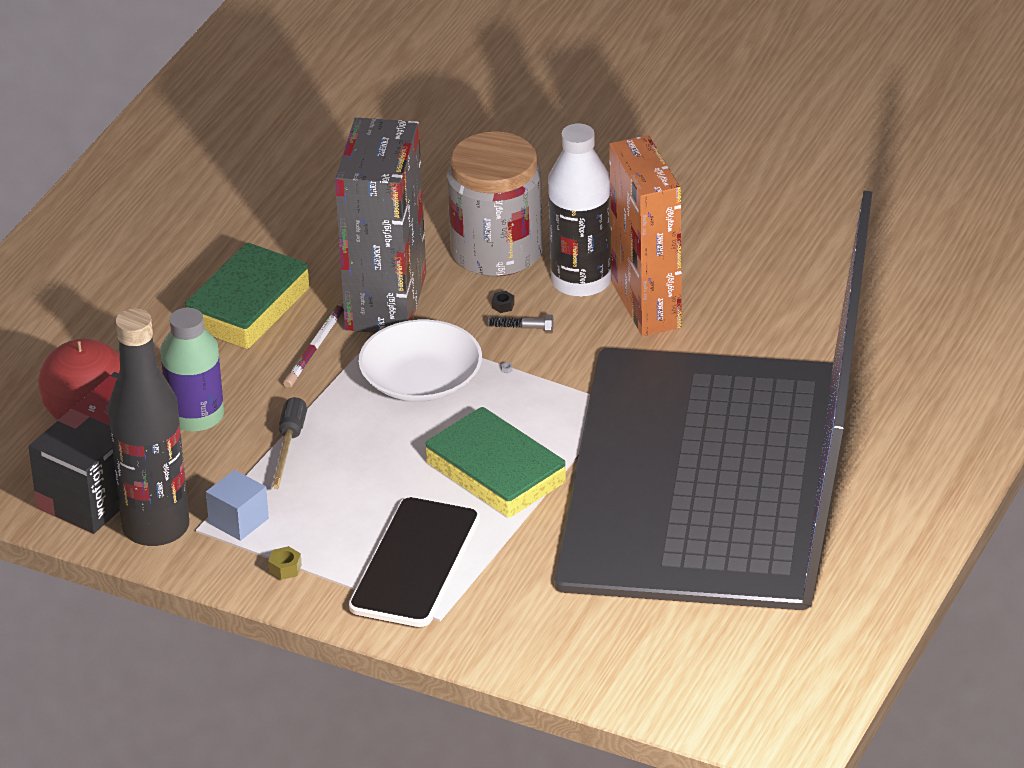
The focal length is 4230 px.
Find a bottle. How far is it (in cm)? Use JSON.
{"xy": [146, 439], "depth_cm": 364.0}
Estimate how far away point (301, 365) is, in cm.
389.4
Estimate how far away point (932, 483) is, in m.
3.754
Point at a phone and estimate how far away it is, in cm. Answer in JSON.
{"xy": [414, 562], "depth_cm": 367.6}
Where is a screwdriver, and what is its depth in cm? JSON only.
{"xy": [289, 431], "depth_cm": 380.9}
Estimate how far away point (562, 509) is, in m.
3.741
